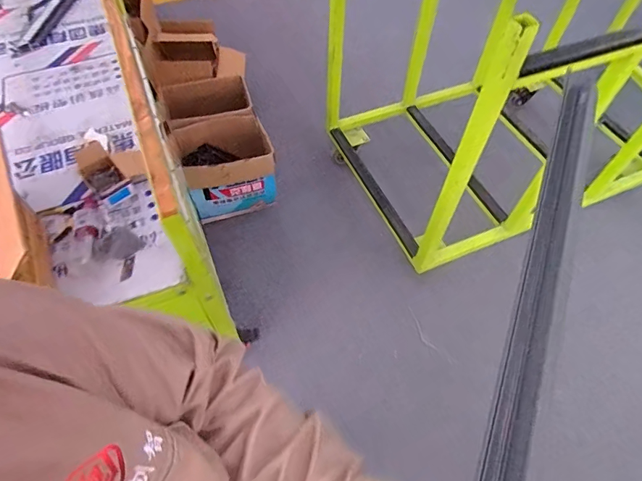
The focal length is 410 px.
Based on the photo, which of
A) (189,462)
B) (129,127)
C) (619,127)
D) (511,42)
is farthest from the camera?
(619,127)

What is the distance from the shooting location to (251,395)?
36.2cm

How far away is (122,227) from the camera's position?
1.011 meters

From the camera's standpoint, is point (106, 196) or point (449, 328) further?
point (449, 328)

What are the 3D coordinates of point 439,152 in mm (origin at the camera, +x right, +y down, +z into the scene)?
(569, -423, 1989)

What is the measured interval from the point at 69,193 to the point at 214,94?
917 mm

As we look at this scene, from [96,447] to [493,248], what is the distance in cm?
146.0

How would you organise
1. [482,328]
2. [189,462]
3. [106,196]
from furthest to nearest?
[482,328], [106,196], [189,462]

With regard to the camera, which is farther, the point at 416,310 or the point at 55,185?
the point at 416,310

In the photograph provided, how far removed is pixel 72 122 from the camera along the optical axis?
4.030 feet

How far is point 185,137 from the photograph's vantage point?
164.6 centimetres

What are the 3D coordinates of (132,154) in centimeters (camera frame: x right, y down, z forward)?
(-50.3, -22.9, 110.4)

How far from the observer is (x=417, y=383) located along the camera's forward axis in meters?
1.449

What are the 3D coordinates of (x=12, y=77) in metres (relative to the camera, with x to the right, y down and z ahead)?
(-0.980, -0.517, 1.316)

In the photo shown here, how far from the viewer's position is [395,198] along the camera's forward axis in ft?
7.083

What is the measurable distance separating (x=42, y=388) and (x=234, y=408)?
183 mm

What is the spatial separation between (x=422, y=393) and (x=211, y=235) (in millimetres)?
1033

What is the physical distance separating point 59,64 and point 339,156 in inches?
44.56

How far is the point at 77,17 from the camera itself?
1405mm

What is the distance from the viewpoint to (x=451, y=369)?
1441 mm

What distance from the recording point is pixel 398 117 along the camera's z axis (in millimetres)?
1942

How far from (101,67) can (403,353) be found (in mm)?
1407

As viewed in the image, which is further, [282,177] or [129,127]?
[282,177]
